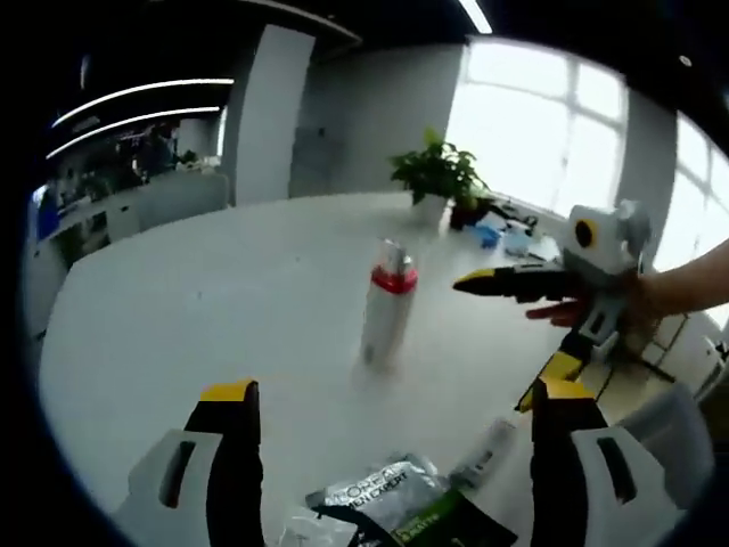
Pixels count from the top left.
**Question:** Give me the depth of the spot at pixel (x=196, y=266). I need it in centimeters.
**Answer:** approximately 39.9 cm

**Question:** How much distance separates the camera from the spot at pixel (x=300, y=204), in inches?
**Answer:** approximately 37.3 in

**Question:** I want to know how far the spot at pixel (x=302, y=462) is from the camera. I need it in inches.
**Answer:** approximately 6.4 in

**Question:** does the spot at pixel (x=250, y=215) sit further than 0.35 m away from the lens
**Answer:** yep

